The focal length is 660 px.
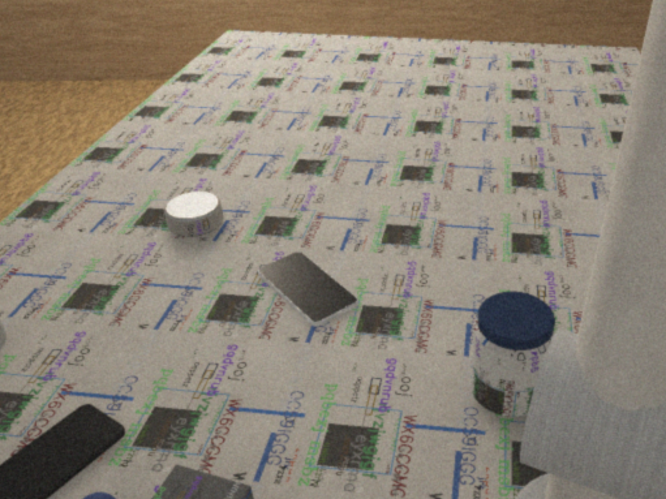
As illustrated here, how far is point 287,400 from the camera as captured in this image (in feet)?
2.495

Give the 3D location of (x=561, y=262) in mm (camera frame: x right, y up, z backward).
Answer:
(332, -20, -924)

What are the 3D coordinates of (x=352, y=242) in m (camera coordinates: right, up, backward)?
(0.031, 0.010, -1.003)

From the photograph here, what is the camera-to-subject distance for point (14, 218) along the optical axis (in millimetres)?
1127

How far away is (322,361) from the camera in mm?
805

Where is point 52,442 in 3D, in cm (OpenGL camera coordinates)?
(-28.7, -19.9, -73.5)

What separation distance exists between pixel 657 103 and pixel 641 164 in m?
0.038

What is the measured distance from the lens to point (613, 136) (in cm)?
124.2

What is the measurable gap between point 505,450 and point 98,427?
1.414 feet

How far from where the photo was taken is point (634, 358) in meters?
0.410

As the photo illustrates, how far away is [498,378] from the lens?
677mm

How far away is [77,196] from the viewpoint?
1.174 m

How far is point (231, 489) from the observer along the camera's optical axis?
474 mm

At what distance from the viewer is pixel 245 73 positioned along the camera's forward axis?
1618 mm
